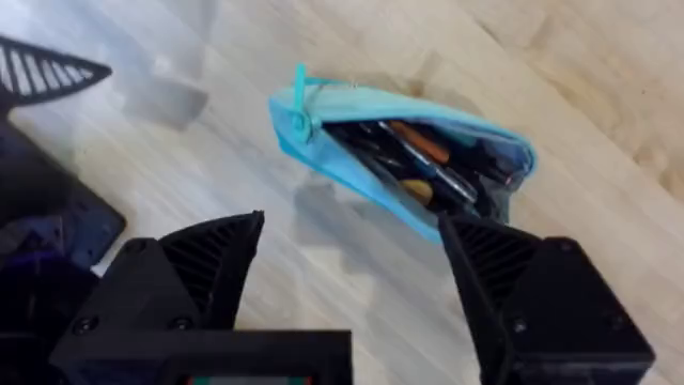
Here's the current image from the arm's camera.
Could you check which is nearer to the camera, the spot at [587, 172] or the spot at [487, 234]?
The spot at [487, 234]

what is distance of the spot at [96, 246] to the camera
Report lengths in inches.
16.1 in

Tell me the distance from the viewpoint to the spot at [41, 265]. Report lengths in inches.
16.4 in

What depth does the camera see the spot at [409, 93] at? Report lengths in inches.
15.0 in

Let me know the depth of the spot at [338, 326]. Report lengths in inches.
16.4 in

